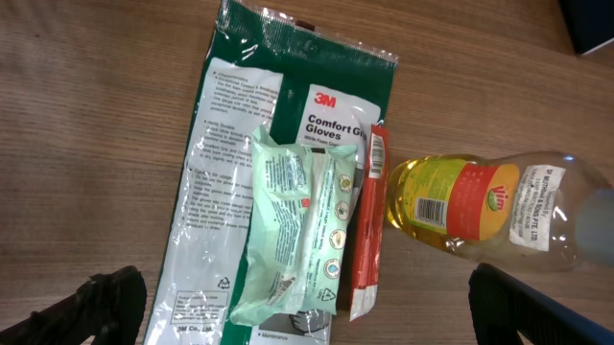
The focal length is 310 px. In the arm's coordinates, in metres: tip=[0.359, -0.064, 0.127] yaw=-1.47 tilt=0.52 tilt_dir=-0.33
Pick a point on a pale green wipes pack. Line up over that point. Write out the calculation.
Pale green wipes pack: pixel (303, 173)
Going straight down, the gripper lands at: (268, 227)
Error right in the image ≈ 0.021 m
Error up in the image ≈ 0.034 m
Image right, in the arm's axes = (cos(yaw), sin(yaw)) = (cos(-1.47), sin(-1.47)) = (0.101, -0.995)
Image up, in the arm's axes = (-sin(yaw), cos(yaw)) = (0.995, 0.101)
Move = error right × image right + error up × image up = 0.021 × (0.101, -0.995) + 0.034 × (0.995, 0.101) = (0.036, -0.017) m
Goal = tip + move = (0.359, -0.064) + (0.036, -0.017) = (0.395, -0.081) m
Distance to move = √(0.036² + (-0.017)²) = 0.040 m
Lined up already (within 0.02 m)? 0.040 ≥ 0.02, so no
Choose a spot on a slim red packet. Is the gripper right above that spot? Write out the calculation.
Slim red packet: pixel (366, 267)
Going straight down, the gripper lands at: (268, 227)
Error right in the image ≈ 0.073 m
Error up in the image ≈ -0.035 m
Image right, in the arm's axes = (cos(yaw), sin(yaw)) = (cos(-1.47), sin(-1.47)) = (0.101, -0.995)
Image up, in the arm's axes = (-sin(yaw), cos(yaw)) = (0.995, 0.101)
Move = error right × image right + error up × image up = 0.073 × (0.101, -0.995) + (-0.035) × (0.995, 0.101) = (-0.027, -0.076) m
Goal = tip + move = (0.359, -0.064) + (-0.027, -0.076) = (0.332, -0.140) m
Distance to move = √((-0.027)² + (-0.076)²) = 0.081 m
Lined up (within 0.02 m)? 0.081 ≥ 0.02, so no
